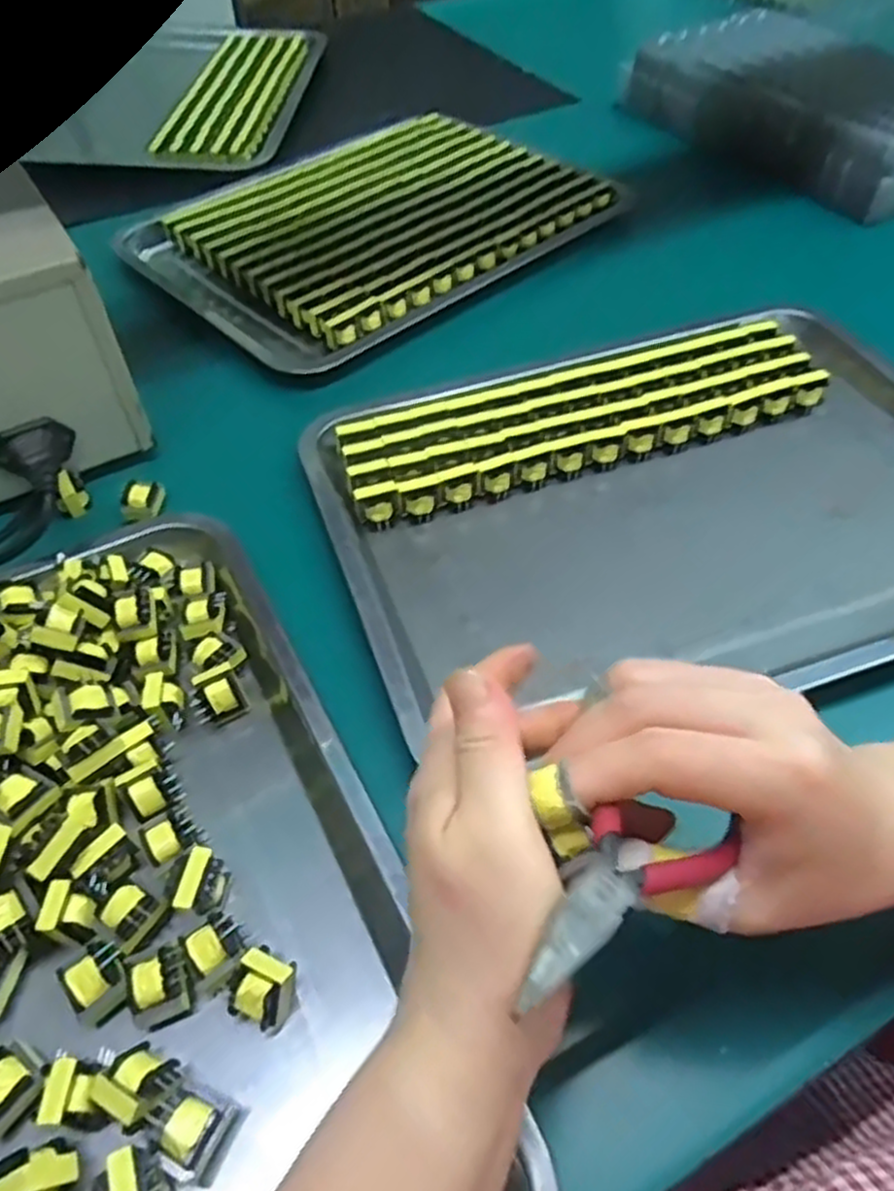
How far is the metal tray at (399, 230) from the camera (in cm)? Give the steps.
Edge pixels: (114, 246), (623, 193)
Physical span ≈ 45.1 cm
Apparent span = √((623 − 114)² + (246 − 193)²) = 512 px
Focal length ≈ 770 px
Distance from the camera = focal length × physical span ÷ apparent span = 770 × 45.1 ÷ 512 = 67.8 cm
